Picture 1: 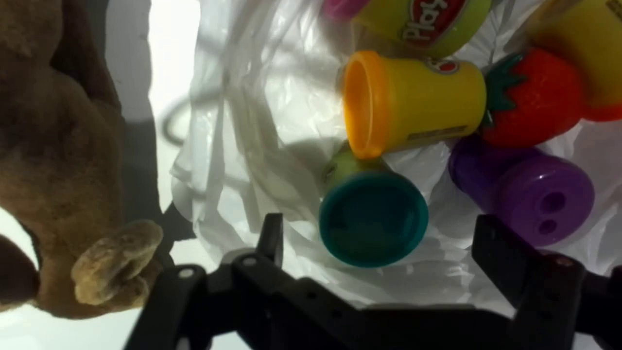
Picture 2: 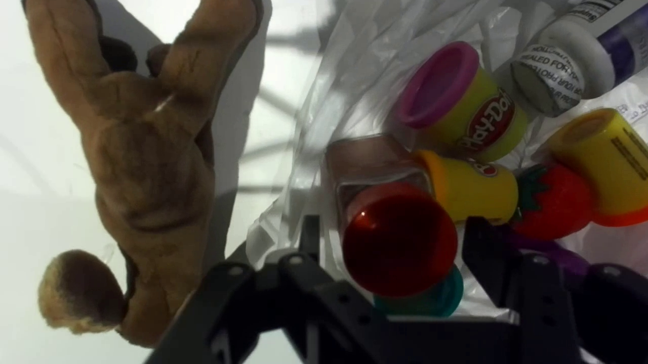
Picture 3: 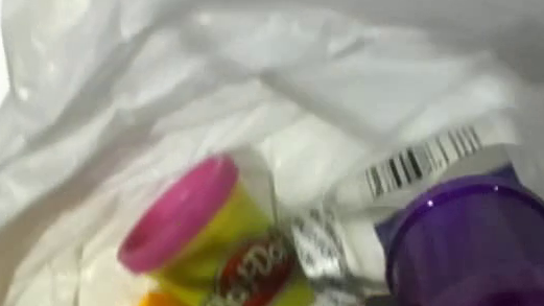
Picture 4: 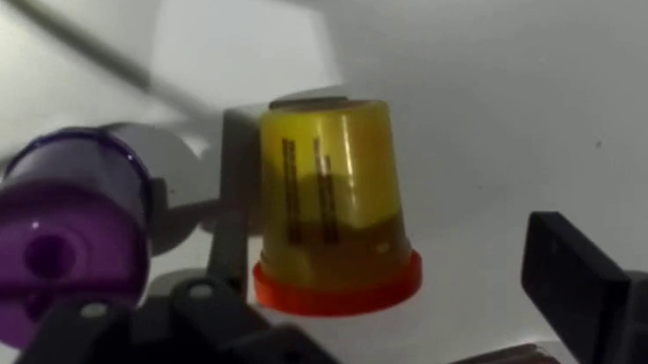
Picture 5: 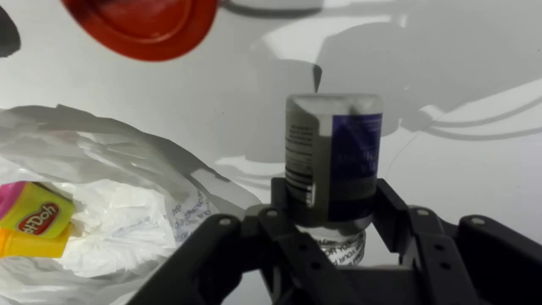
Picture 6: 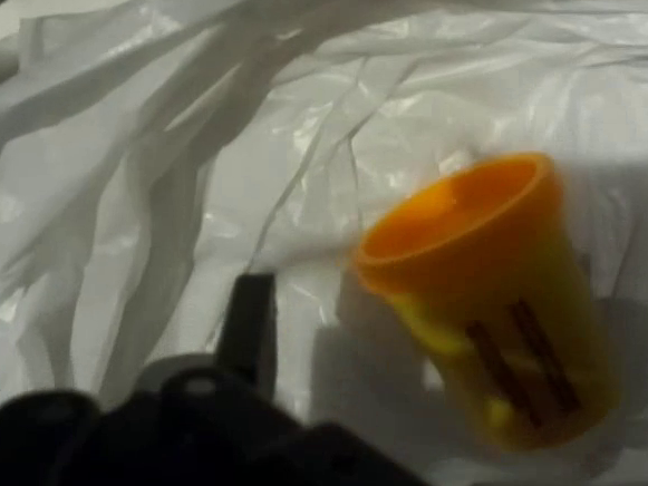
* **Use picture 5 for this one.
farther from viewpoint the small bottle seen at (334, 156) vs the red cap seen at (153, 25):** the red cap
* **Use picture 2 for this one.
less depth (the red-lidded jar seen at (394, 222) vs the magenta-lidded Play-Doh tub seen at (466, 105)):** the red-lidded jar
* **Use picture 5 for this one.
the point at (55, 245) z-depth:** 12.6 inches
